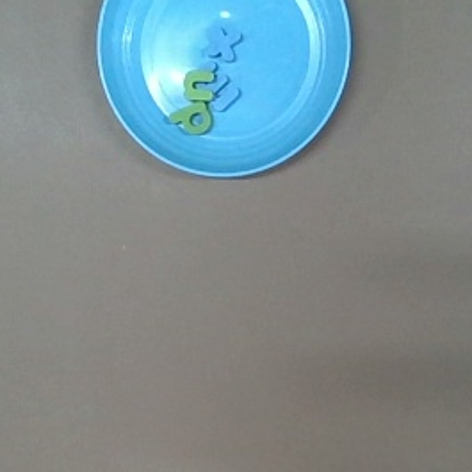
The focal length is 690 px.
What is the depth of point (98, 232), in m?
0.596
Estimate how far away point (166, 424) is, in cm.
63.0
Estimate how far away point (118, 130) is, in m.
0.578
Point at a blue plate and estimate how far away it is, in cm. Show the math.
Position in the image: (225, 22)
Edge pixels: (98, 44), (349, 44)
Apparent size = 349 − 98 = 251 px
Actual size ≈ 19.8 cm
Distance from the camera = focal length × actual size ÷ apparent size = 690 × 19.8 ÷ 251 = 54.4 cm
